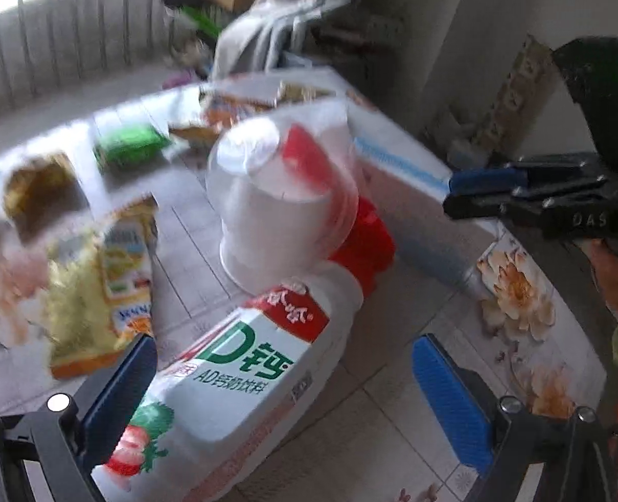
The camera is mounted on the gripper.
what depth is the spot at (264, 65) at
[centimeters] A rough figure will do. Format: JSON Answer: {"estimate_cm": 77}
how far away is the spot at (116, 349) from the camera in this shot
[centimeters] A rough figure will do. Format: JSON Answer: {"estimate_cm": 15}
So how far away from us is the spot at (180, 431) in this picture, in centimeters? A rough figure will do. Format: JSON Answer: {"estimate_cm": 10}
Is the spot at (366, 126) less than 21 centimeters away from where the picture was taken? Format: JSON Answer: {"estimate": false}
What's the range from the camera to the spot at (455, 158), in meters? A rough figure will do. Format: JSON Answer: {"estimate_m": 1.35}
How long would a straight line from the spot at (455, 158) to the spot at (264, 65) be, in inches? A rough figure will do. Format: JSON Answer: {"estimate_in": 40}
